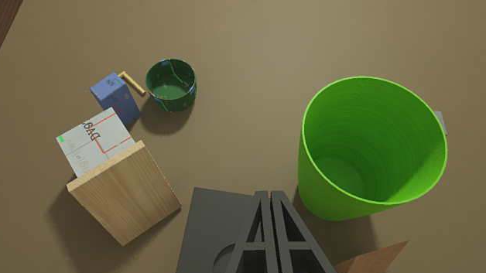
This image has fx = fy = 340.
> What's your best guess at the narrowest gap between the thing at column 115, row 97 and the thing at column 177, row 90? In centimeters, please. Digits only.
1.8
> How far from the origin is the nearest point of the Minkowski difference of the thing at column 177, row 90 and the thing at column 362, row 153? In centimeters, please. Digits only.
13.6
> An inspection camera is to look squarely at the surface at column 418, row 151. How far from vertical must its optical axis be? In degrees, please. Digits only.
84
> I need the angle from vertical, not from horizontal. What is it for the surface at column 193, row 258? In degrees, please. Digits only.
90
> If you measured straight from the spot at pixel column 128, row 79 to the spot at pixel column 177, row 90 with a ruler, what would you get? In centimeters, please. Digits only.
6.3
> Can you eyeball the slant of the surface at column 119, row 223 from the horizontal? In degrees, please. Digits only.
67
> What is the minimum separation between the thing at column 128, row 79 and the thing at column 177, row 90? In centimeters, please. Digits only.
0.9
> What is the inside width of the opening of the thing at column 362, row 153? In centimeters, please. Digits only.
9.7
